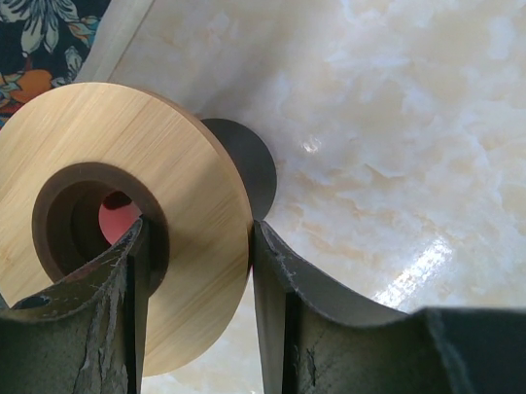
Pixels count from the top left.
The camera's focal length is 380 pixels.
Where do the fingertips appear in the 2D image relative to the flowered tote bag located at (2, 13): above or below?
below
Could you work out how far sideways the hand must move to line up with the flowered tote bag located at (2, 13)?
11.1 cm to the left
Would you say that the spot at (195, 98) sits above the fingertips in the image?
yes
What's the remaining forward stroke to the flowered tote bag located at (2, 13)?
11.9 cm
